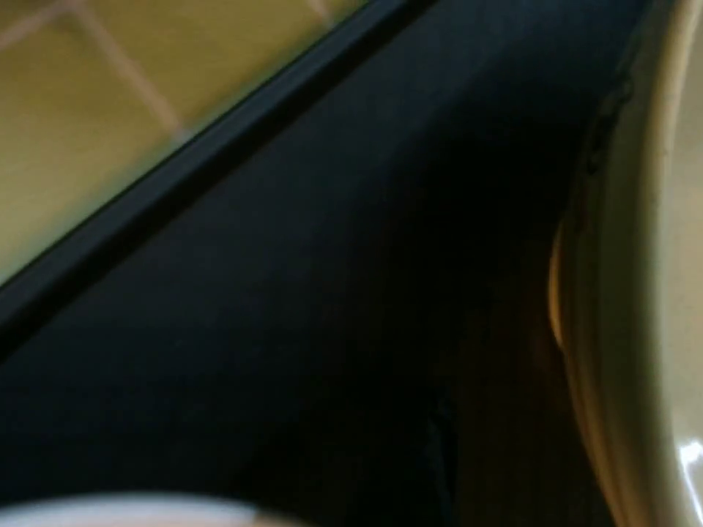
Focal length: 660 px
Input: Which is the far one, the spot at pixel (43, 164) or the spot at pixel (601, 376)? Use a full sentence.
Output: Comparing how far the spot at pixel (43, 164) and the spot at pixel (601, 376) are from the camera, the farther is the spot at pixel (43, 164).
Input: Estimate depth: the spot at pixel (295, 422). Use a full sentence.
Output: The spot at pixel (295, 422) appears at a camera distance of 15.7 centimeters.
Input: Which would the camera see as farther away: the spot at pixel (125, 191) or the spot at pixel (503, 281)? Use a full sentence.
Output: As for the spot at pixel (125, 191) and the spot at pixel (503, 281), the farther away is the spot at pixel (503, 281).
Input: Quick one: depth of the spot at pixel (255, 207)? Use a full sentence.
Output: Seen from the camera, the spot at pixel (255, 207) lies at a depth of 15.5 centimeters.
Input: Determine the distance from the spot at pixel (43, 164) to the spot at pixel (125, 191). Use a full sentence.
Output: In the real scene, the spot at pixel (43, 164) and the spot at pixel (125, 191) are separated by 1.6 centimeters, point to point.
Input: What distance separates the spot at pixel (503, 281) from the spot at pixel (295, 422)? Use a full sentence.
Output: Taking depth into account, the spot at pixel (503, 281) and the spot at pixel (295, 422) are 7.3 centimeters apart.
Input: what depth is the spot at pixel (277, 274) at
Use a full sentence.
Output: The spot at pixel (277, 274) lies at roughly 15.7 centimeters from the camera.
